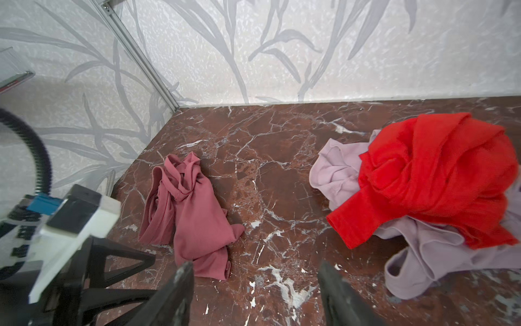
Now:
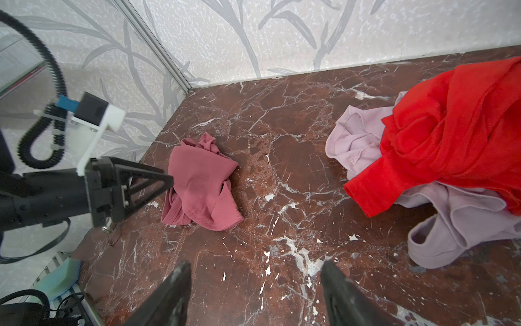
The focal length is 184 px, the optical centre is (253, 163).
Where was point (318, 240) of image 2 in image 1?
[303, 270]
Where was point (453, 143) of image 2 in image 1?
[419, 184]
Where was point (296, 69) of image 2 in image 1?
[282, 99]
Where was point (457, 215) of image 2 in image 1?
[425, 248]
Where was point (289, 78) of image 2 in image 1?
[275, 107]
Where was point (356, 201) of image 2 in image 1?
[338, 232]
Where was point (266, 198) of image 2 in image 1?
[252, 225]
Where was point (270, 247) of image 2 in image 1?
[255, 277]
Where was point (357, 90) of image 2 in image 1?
[337, 124]
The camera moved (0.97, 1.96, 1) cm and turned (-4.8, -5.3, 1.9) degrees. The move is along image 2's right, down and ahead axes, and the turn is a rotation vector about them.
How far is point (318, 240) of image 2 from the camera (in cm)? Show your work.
Same point in image 1: (303, 270)
Lens distortion: small, but non-square pixels can throw off triangulation
Estimated depth ≈ 29.4 cm
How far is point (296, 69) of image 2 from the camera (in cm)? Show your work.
Same point in image 1: (282, 99)
Lens distortion: small, but non-square pixels can throw off triangulation
Estimated depth ≈ 57.7 cm
